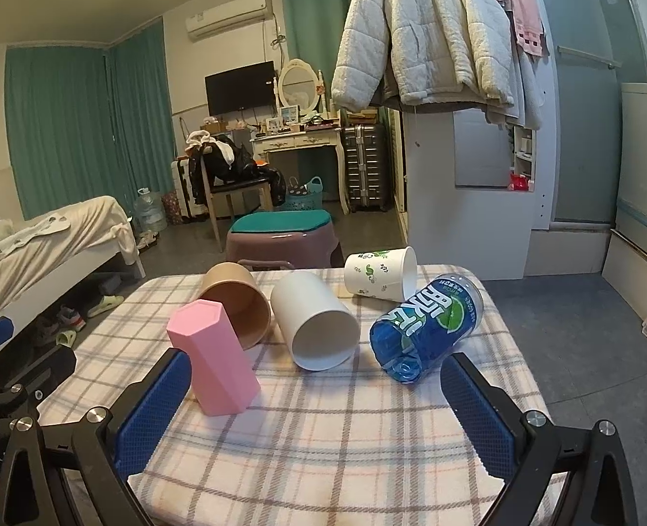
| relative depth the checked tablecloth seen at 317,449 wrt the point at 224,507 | 0.05 metres |
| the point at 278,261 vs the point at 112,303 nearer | the point at 278,261 |
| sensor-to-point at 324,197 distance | 2.61 metres |
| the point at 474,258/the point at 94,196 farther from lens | the point at 94,196 |
